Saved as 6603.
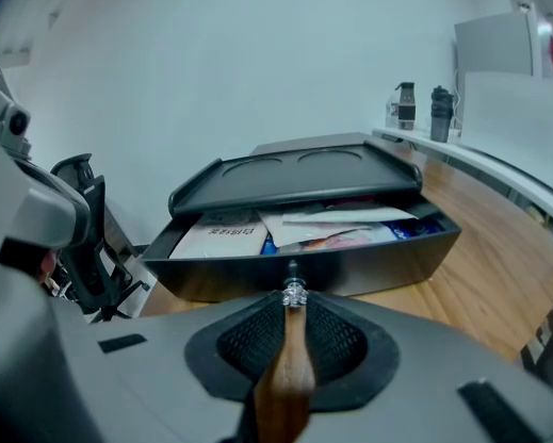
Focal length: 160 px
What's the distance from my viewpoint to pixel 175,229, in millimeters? 154mm
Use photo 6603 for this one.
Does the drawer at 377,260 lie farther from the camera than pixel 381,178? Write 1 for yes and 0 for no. 0
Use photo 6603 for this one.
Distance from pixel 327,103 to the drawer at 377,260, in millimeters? 909mm
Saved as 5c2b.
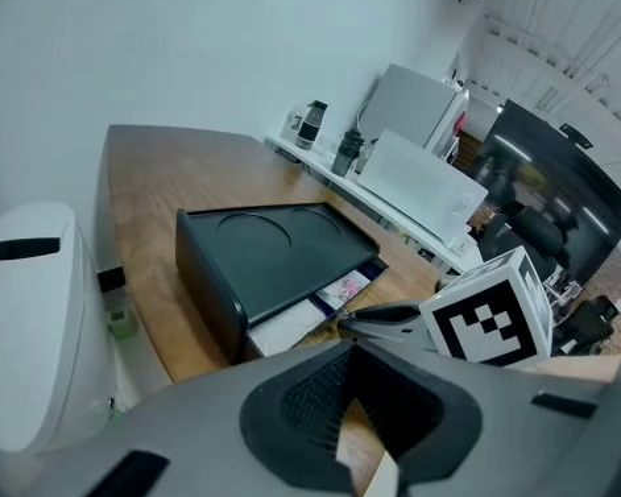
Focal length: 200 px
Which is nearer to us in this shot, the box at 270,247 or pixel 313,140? the box at 270,247
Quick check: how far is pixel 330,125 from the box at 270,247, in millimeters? 1234mm
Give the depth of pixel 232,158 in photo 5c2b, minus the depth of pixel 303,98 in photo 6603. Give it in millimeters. -122mm
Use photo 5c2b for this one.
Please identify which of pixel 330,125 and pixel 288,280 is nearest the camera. pixel 288,280
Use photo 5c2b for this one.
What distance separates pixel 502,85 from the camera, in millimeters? 1605mm
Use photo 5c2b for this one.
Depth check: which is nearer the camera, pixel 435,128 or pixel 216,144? pixel 216,144
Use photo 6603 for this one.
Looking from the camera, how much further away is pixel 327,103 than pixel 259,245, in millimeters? 569mm
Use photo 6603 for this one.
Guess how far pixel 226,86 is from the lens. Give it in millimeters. 681mm
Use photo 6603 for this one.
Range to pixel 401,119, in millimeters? 593mm
